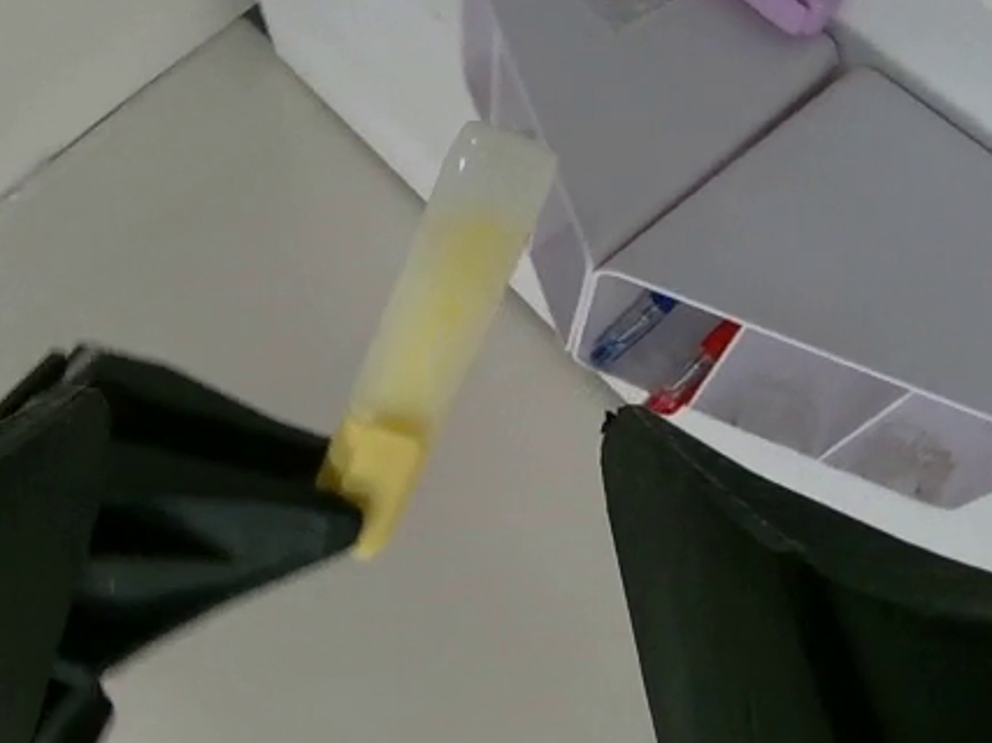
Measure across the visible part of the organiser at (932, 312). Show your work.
Real size ≈ 14.4 cm
Opposite edges: (658, 387), (865, 69)
Apparent size = √((865 − 658)² + (387 − 69)²) = 379 px
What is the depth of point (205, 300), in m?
0.872
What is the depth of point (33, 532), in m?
0.120
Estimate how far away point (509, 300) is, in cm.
85.1
